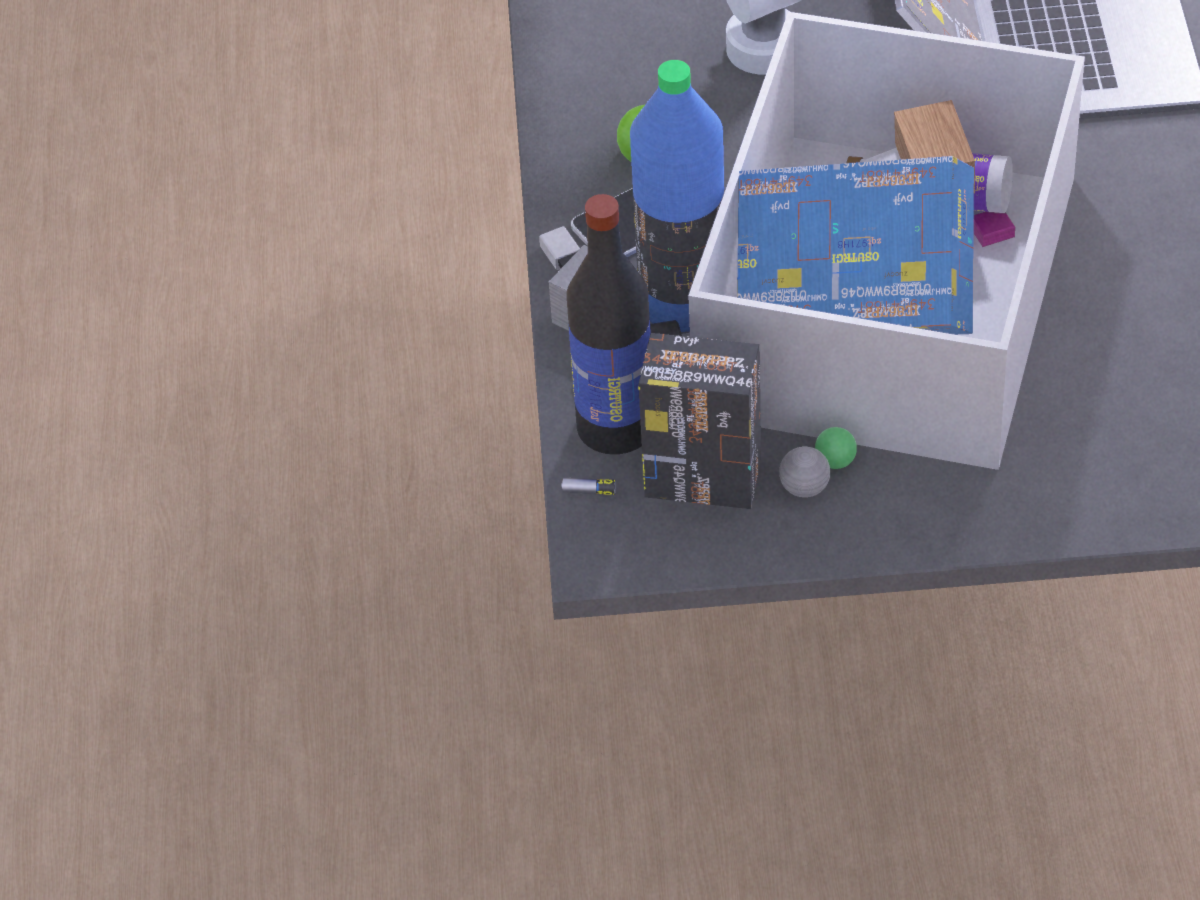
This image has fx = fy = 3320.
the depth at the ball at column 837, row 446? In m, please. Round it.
3.1 meters.

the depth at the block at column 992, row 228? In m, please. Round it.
3.3 meters.

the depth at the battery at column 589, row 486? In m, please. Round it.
3.2 meters.

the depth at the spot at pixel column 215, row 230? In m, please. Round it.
4.6 meters.

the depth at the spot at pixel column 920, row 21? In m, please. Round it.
3.4 meters.

